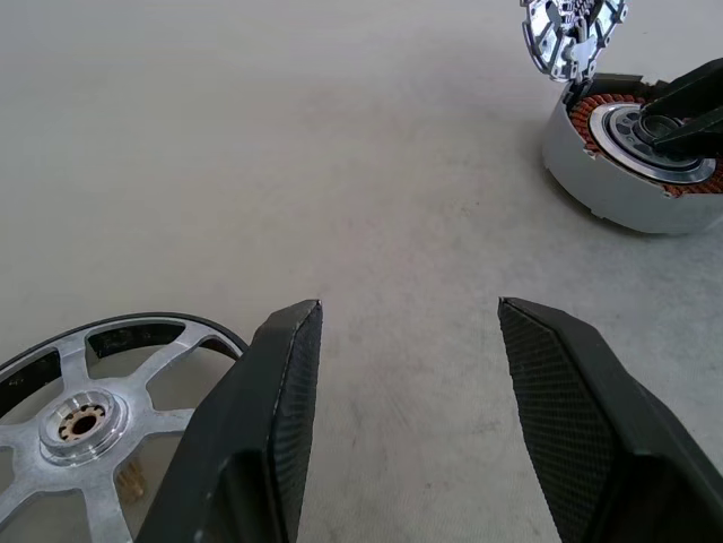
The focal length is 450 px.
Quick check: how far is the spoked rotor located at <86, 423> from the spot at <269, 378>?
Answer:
7.1 centimeters
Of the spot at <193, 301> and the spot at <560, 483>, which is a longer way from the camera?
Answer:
The spot at <193, 301>
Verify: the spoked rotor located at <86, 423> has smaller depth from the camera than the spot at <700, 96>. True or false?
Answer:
True
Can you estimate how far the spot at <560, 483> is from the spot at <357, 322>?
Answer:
9.5 centimeters
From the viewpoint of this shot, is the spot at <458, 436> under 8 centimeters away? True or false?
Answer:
False
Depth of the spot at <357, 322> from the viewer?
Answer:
16.0 centimeters
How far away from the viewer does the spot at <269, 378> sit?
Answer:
6.8 centimeters
